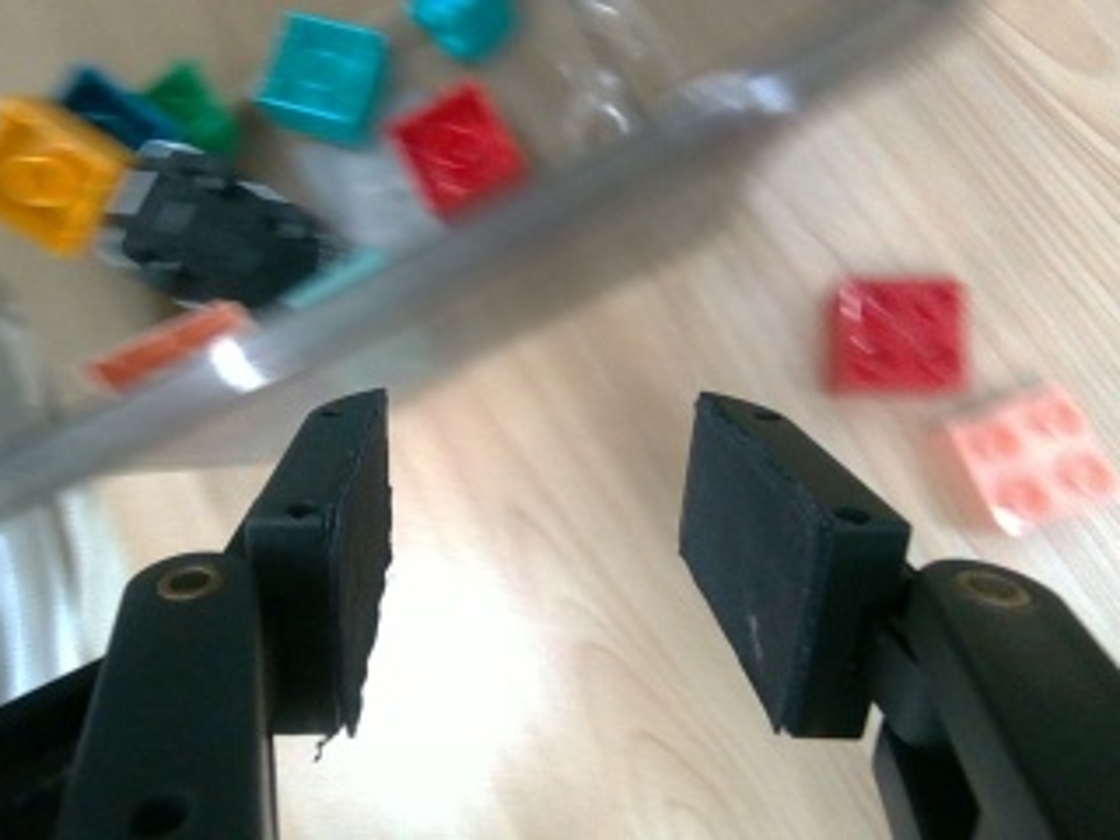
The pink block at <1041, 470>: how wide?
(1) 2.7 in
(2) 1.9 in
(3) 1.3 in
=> (3) 1.3 in
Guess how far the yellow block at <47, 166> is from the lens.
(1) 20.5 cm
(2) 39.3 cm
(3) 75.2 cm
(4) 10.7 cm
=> (1) 20.5 cm
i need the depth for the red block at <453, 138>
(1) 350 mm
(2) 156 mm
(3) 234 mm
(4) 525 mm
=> (3) 234 mm
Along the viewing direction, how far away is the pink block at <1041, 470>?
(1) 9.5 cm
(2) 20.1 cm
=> (2) 20.1 cm
